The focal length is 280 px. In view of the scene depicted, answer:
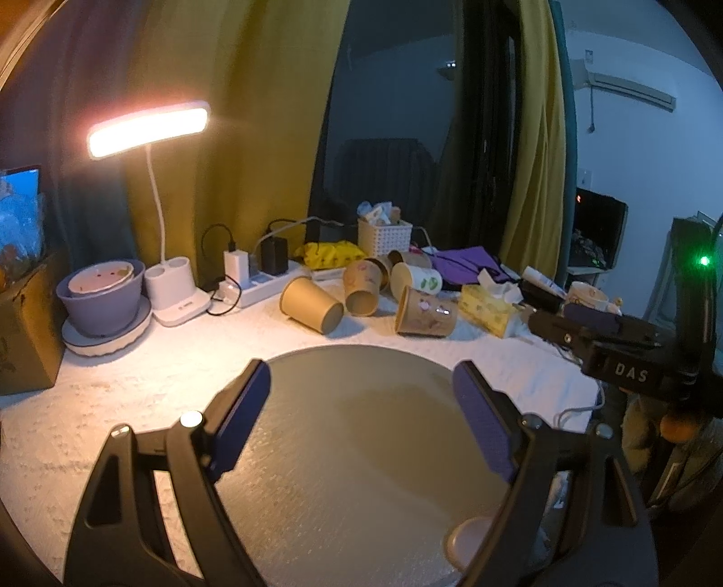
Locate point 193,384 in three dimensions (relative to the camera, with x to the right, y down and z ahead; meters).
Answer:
(-0.191, 0.106, 0.265)

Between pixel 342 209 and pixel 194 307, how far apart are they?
0.454 metres

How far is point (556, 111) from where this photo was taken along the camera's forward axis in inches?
31.22

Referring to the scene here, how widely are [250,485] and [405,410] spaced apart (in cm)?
17.3

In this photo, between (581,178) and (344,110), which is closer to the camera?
(344,110)

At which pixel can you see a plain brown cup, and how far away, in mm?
(312, 304), 384 mm

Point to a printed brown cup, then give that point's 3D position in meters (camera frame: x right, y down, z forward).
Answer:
[426, 312], at (0.094, 0.027, 0.383)

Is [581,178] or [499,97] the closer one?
[499,97]

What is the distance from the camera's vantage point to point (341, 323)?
0.429 m

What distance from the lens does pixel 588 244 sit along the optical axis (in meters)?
1.237

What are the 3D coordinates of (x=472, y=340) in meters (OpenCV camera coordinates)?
(0.178, 0.075, 0.409)

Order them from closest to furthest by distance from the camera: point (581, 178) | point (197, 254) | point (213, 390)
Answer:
1. point (213, 390)
2. point (197, 254)
3. point (581, 178)

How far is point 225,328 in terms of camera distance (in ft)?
1.250

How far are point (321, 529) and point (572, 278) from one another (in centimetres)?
142.3

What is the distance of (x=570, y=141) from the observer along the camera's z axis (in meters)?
0.823

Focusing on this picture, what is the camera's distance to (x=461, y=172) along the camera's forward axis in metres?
1.101

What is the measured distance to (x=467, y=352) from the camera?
1.248 ft

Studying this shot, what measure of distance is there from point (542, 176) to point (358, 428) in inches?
46.41

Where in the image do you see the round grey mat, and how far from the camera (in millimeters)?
(353, 451), 220 millimeters

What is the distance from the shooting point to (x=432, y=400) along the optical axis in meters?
0.288

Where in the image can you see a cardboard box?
(22, 325)
